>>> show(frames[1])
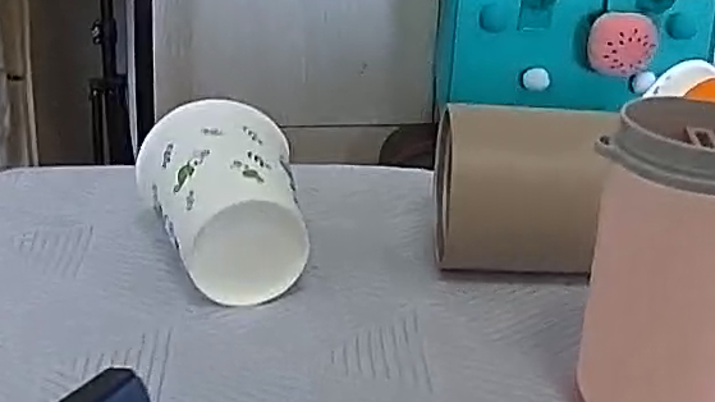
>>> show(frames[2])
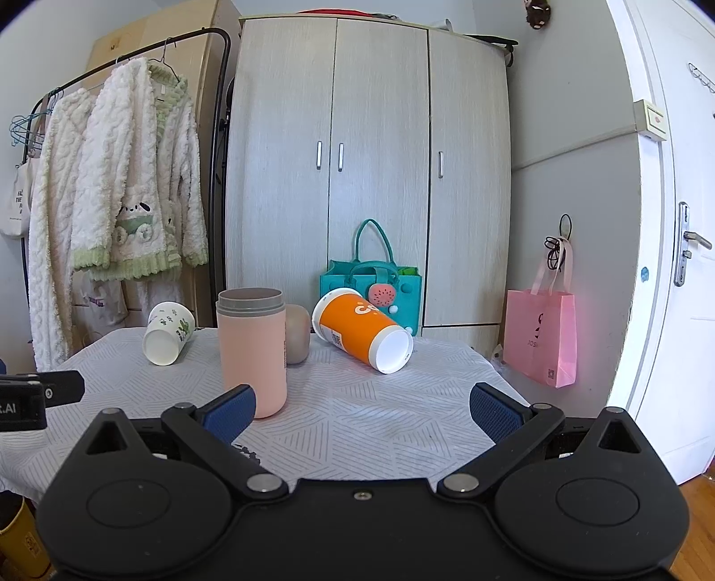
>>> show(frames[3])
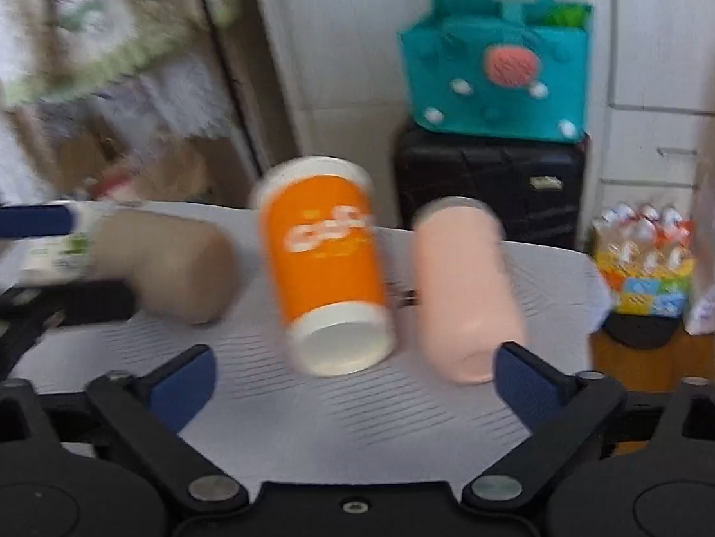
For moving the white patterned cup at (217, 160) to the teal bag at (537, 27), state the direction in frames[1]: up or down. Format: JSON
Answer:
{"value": "up"}
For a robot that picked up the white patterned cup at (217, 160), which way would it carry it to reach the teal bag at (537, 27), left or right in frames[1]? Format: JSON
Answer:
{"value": "right"}
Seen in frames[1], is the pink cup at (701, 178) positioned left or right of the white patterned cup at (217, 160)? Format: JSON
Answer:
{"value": "right"}
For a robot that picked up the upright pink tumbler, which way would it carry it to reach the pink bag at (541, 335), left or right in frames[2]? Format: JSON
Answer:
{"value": "right"}
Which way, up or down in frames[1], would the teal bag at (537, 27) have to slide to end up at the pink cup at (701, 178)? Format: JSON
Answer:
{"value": "down"}
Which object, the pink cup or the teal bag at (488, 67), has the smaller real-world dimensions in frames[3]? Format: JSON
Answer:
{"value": "pink cup"}
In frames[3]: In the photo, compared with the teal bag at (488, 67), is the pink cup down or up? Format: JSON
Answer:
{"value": "down"}
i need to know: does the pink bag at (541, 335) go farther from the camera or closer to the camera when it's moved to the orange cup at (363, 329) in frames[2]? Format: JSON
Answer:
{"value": "closer"}
